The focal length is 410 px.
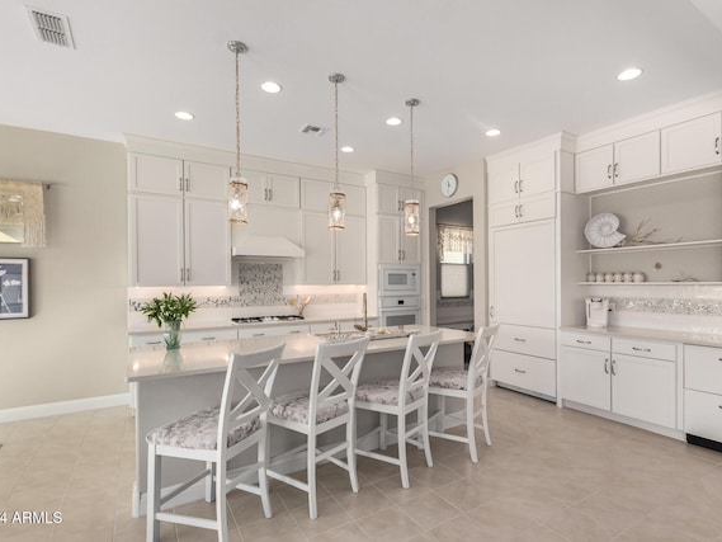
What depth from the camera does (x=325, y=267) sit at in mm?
5447

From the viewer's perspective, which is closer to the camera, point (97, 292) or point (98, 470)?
point (98, 470)

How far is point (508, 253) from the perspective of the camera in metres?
4.70

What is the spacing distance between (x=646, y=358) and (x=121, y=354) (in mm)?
5134

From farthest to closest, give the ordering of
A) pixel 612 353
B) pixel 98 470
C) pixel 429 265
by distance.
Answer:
pixel 429 265
pixel 612 353
pixel 98 470

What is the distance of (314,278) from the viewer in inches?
211

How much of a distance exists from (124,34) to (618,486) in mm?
4110

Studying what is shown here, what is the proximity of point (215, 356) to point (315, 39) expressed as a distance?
6.69ft

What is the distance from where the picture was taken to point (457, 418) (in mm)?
3650

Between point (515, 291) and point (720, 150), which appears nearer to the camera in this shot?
point (720, 150)

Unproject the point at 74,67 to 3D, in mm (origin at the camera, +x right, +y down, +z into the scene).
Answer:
(-1958, -1390, 2902)

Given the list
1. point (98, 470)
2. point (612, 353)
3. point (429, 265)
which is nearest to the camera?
point (98, 470)

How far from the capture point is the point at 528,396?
4.50 meters

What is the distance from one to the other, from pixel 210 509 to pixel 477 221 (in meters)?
4.05

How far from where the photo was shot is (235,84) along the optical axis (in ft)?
10.2

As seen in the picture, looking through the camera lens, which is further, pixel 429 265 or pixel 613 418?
pixel 429 265

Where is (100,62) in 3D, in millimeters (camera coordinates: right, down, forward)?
(-1733, -1391, 2824)

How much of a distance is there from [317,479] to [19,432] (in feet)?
9.53

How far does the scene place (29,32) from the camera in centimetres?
249

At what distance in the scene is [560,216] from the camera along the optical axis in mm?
4150

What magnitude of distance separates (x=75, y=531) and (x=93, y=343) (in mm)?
2576

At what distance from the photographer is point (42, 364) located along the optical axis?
4.20m

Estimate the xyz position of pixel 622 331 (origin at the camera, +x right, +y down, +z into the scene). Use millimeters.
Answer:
(2466, 573, 3777)
